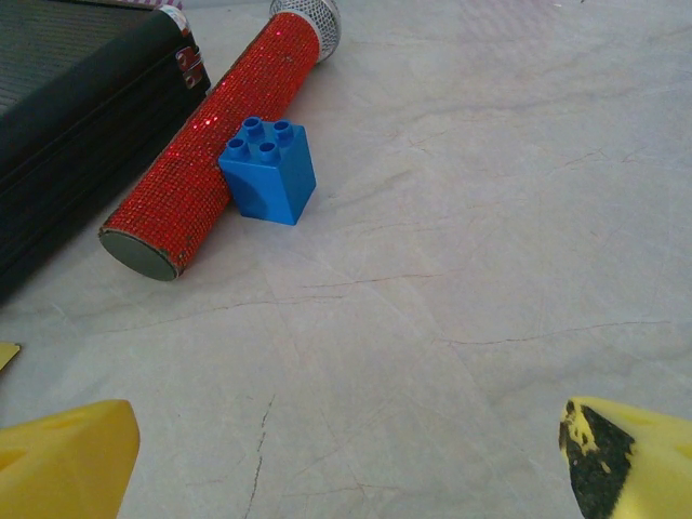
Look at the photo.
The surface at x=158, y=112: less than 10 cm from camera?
no
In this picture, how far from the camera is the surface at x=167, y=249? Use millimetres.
183 mm
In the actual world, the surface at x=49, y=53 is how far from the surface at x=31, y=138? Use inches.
2.6 in
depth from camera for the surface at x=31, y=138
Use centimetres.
18.9 cm
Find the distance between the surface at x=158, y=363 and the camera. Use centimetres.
17.7 cm
